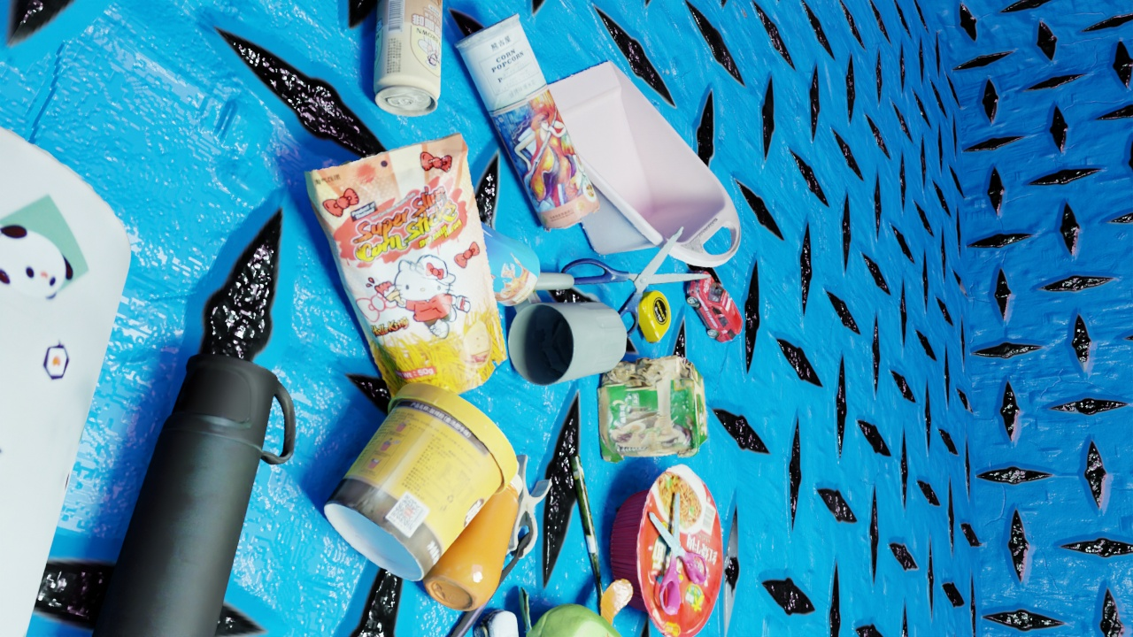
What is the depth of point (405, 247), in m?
0.630
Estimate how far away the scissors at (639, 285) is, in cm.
91.6
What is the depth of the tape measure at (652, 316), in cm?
102.9
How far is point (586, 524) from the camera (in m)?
0.875
